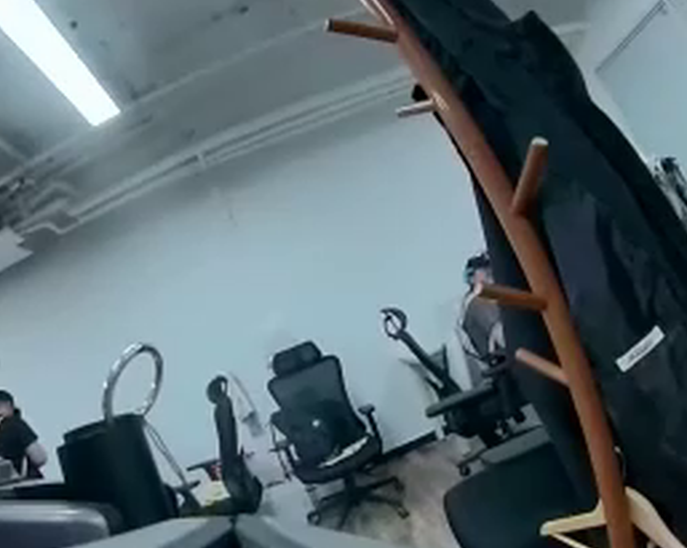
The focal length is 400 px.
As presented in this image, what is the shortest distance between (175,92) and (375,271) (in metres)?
2.09

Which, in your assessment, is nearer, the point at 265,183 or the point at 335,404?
the point at 335,404

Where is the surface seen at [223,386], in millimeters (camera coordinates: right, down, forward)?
(-708, 670, 2274)

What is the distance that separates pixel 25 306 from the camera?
117.70 inches

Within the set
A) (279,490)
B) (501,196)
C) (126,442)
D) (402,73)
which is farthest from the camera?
(402,73)

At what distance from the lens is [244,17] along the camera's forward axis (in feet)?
10.00

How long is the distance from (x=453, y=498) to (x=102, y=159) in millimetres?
3461

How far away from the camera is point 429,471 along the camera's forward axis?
2.62m

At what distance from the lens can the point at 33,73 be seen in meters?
2.20

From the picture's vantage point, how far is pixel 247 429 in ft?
7.87

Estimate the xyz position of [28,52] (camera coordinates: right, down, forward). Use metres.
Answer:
(-1.391, -1.108, 1.437)

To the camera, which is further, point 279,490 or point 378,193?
point 378,193

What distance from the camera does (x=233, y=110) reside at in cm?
328.9

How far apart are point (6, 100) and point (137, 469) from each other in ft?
11.08

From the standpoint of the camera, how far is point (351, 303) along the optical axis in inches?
129.96

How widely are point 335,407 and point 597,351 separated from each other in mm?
2260

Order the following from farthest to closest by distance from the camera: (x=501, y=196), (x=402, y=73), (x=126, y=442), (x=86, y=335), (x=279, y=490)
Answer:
(x=402, y=73)
(x=86, y=335)
(x=279, y=490)
(x=501, y=196)
(x=126, y=442)

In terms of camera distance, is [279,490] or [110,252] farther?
[110,252]

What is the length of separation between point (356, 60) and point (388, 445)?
3.27 metres

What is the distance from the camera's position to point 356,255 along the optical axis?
11.145 ft

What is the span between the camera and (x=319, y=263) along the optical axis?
131.77 inches

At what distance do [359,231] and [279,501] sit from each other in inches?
86.22

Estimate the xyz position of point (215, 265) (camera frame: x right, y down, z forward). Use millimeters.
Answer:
(-1055, -82, 3251)
